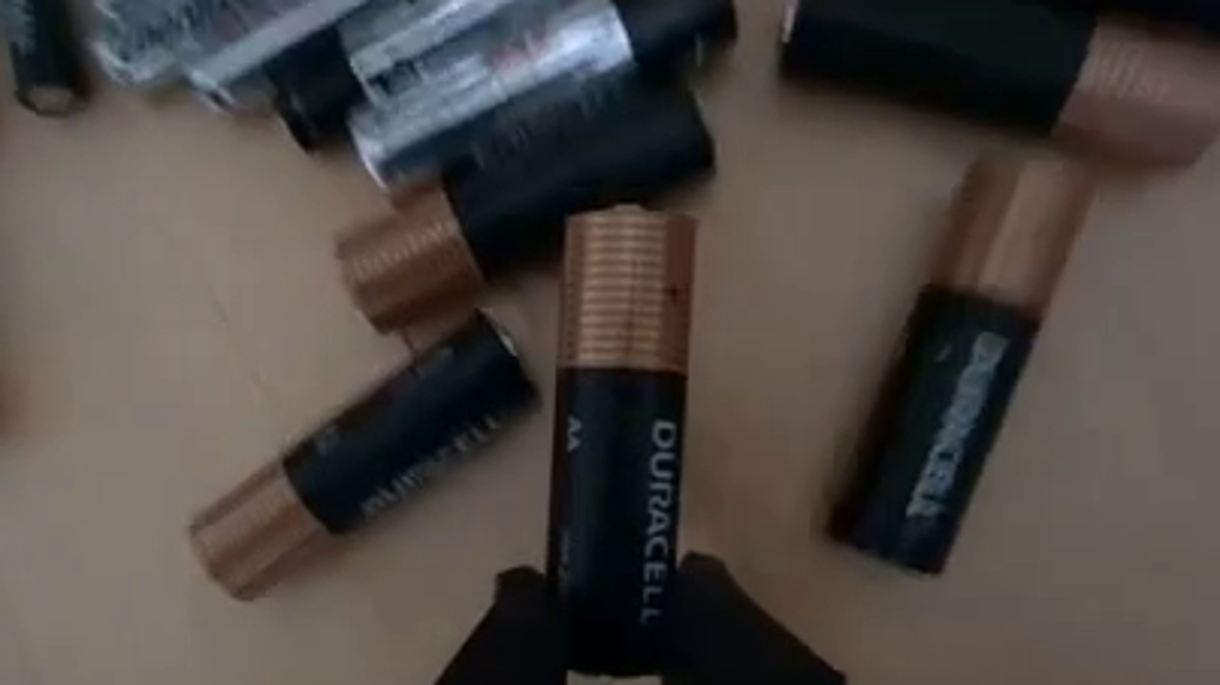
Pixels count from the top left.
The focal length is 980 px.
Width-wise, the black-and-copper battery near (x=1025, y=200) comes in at 1.3 cm.
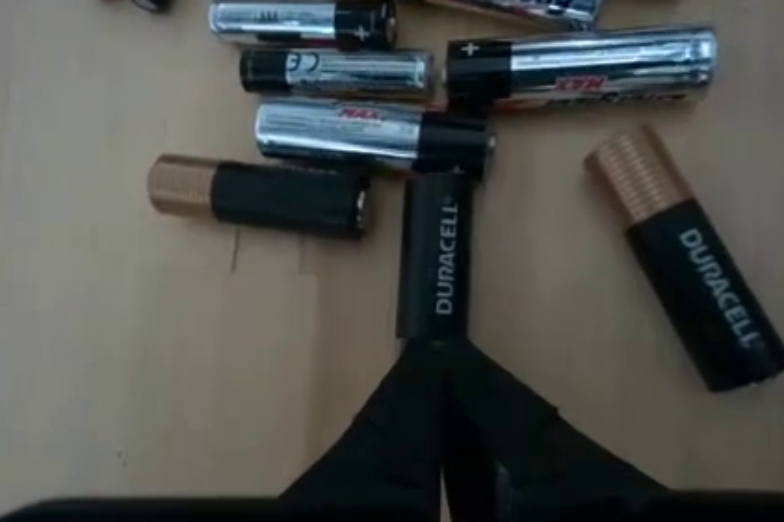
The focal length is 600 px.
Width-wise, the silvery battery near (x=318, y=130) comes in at 1.3 cm.
